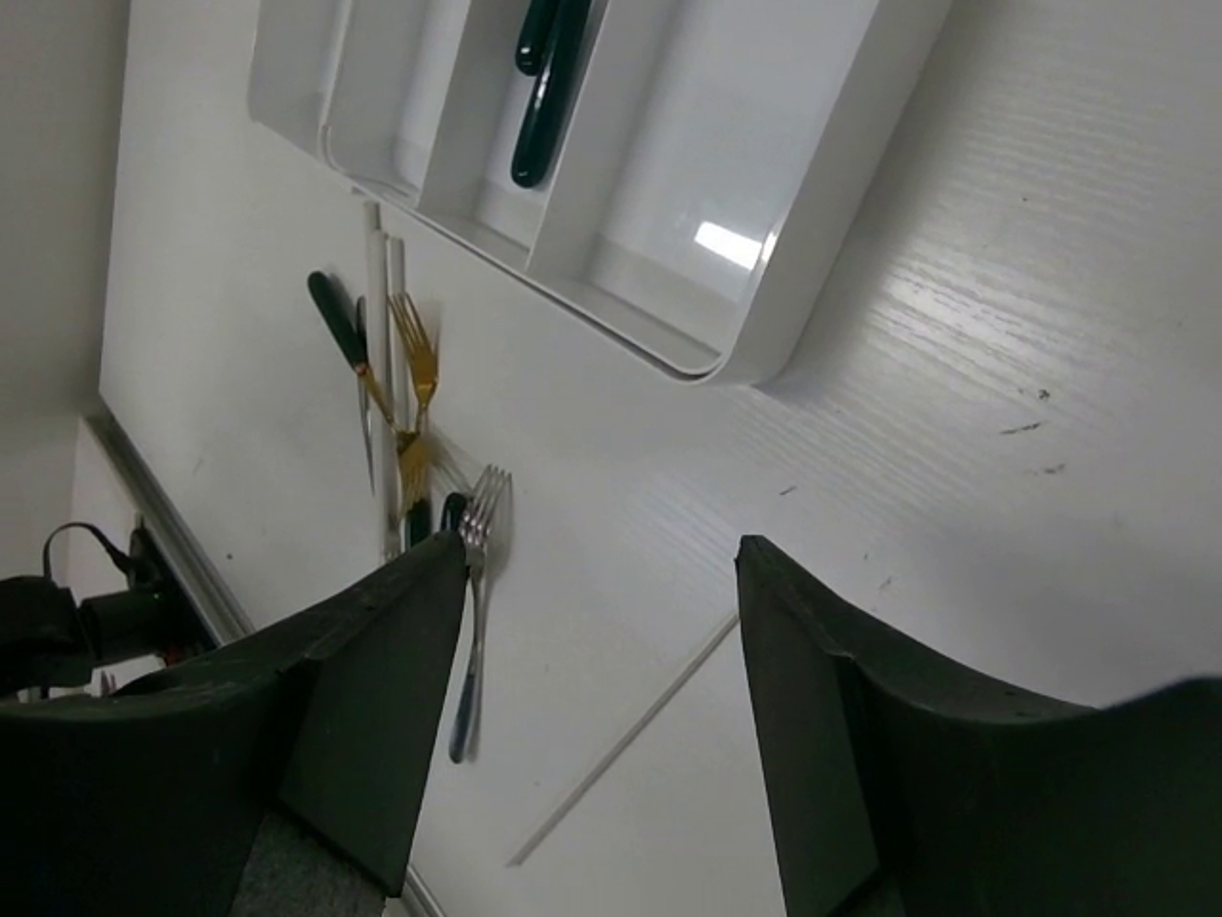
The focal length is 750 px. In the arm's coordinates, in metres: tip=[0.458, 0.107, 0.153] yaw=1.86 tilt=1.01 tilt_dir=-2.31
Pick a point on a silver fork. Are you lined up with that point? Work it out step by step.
Silver fork: at (482, 511)
Spot straight below the gripper: (867, 493)
Offset right in the image ~ -0.202 m
Offset up in the image ~ -0.024 m
Image right, in the arm's axes = (cos(yaw), sin(yaw)) = (cos(1.86), sin(1.86)) = (-0.285, 0.958)
Image up, in the arm's axes = (-sin(yaw), cos(yaw)) = (-0.958, -0.285)
Move = offset right * image right + offset up * image up = -0.202 * (-0.285, 0.958) + (-0.024) * (-0.958, -0.285) = (0.081, -0.187) m
Target = tip + move = (0.458, 0.107) + (0.081, -0.187) = (0.539, -0.080) m
Distance to move = sqrt(0.081**2 + (-0.187)**2) = 0.204 m
Lined up (within 0.02 m)? 0.204 >= 0.02, so no
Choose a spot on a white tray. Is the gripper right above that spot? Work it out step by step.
White tray: at (732, 123)
Spot straight below the gripper: (867, 493)
Offset right in the image ~ -0.049 m
Offset up in the image ~ 0.131 m
Image right, in the arm's axes = (cos(yaw), sin(yaw)) = (cos(1.86), sin(1.86)) = (-0.285, 0.958)
Image up, in the arm's axes = (-sin(yaw), cos(yaw)) = (-0.958, -0.285)
Move = offset right * image right + offset up * image up = -0.049 * (-0.285, 0.958) + 0.131 * (-0.958, -0.285) = (-0.112, -0.084) m
Target = tip + move = (0.458, 0.107) + (-0.112, -0.084) = (0.346, 0.023) m
Distance to move = sqrt((-0.112)**2 + (-0.084)**2) = 0.140 m
Lined up (within 0.02 m)? 0.140 >= 0.02, so no
